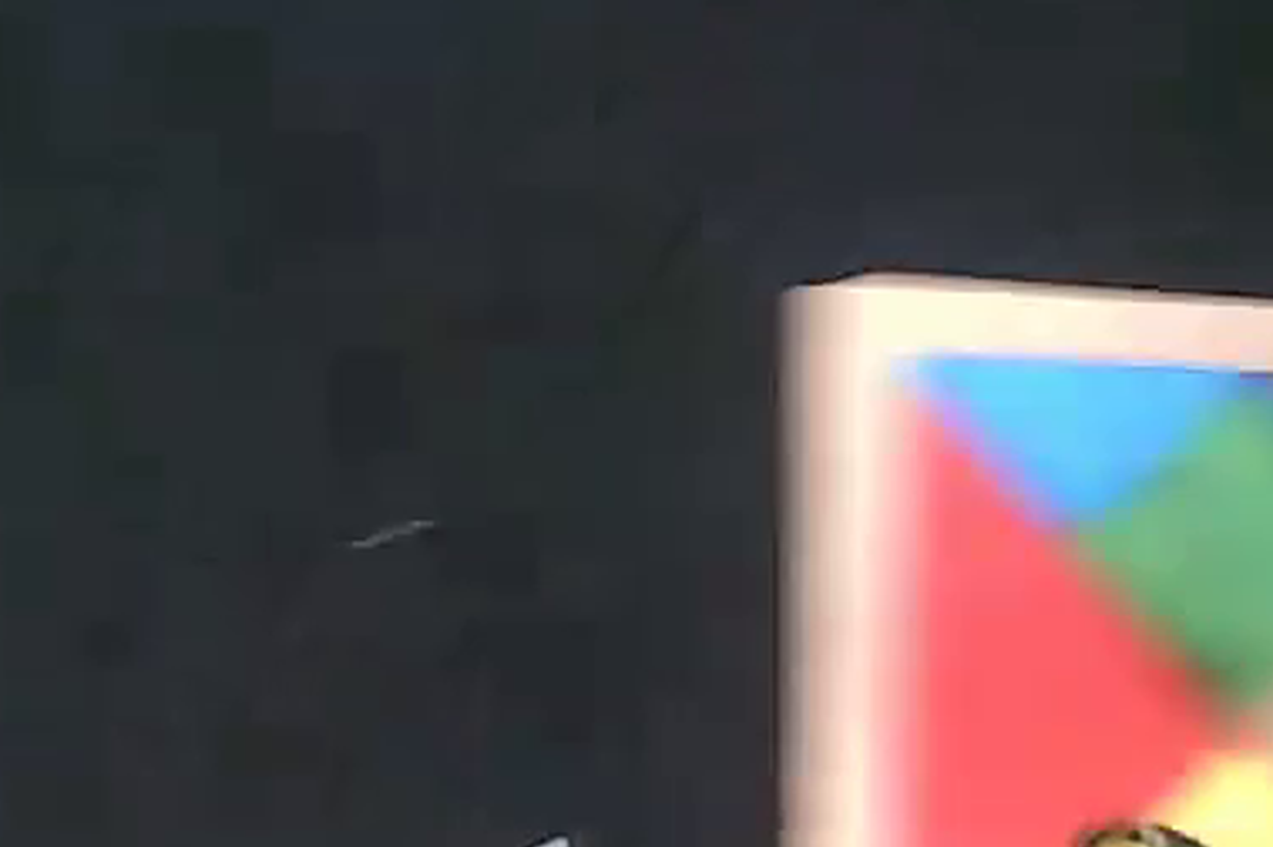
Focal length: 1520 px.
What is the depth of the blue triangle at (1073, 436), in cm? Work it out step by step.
Actual size ≈ 2.1 cm
Edges: (1068, 517), (1079, 360)
Size in pixels = √((1079 - 1068)² + (517 - 360)²) = 157 px
Depth = focal length × actual size / size in pixels = 1520 × 2.1 / 157 = 20.3 cm
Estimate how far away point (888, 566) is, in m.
0.210
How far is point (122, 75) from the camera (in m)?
0.208
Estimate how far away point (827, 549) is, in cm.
21.0
